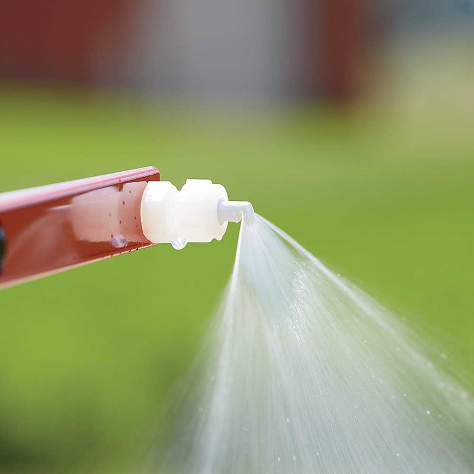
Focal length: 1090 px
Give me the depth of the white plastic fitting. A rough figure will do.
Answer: 432 mm
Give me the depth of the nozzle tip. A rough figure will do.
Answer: 437 mm
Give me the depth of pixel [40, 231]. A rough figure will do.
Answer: 379 mm
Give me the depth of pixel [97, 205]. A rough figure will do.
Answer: 410 mm
